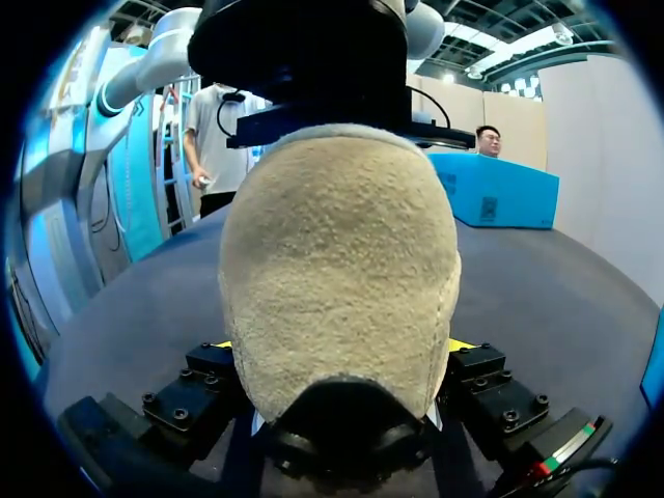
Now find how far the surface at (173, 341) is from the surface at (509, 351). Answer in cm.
26.2 centimeters
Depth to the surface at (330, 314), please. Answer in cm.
5.1 centimeters
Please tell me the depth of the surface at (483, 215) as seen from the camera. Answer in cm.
36.2 centimeters
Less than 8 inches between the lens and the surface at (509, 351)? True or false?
True
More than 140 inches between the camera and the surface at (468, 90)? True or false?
False
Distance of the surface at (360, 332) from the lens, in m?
0.051 meters
